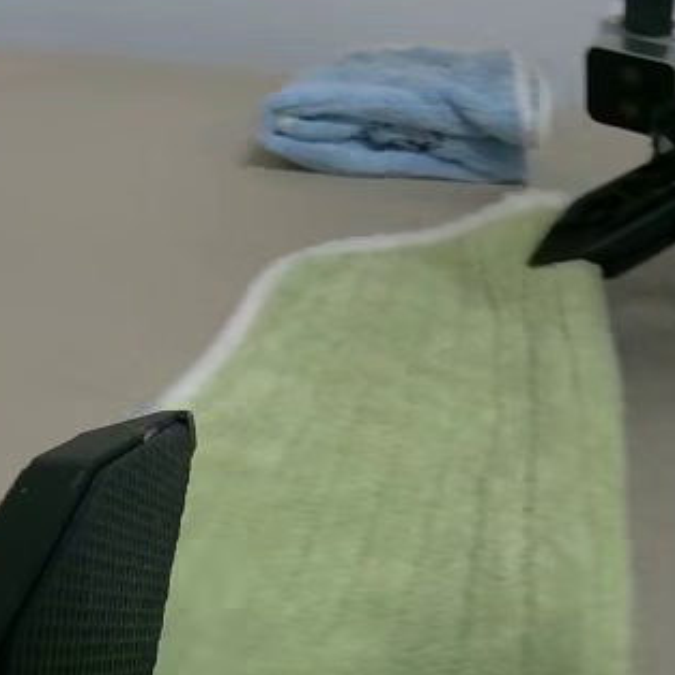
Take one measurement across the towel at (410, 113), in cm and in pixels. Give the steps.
Physical size ≈ 15.8 cm
Opposite edges: (264, 109), (549, 117)
Size in pixels = √((549 − 264)² + (117 − 109)²) = 285 px
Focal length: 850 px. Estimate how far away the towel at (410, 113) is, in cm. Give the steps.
Depth = focal length × physical size ÷ size in pixels = 850 × 15.8 ÷ 285 = 47.1 cm
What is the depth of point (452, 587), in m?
0.190
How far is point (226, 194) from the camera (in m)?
0.408
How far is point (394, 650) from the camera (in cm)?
17.3
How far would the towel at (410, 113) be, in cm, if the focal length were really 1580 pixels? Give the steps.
Depth = focal length × physical size ÷ size in pixels = 1580 × 15.8 ÷ 285 = 87.6 cm
